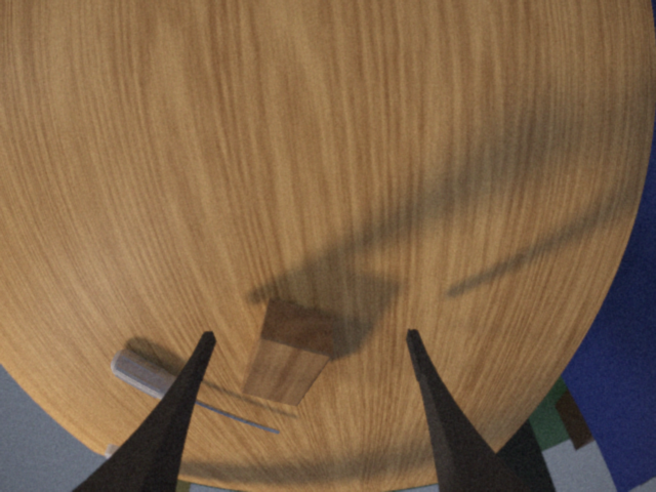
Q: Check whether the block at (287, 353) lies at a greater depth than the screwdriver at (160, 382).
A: no
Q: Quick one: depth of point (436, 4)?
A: 6.5 centimeters
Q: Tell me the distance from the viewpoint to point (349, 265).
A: 11.2 centimeters
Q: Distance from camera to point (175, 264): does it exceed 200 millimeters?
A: no
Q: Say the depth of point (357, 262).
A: 11.1 centimeters
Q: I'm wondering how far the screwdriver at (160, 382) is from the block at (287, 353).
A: 9.7 centimeters
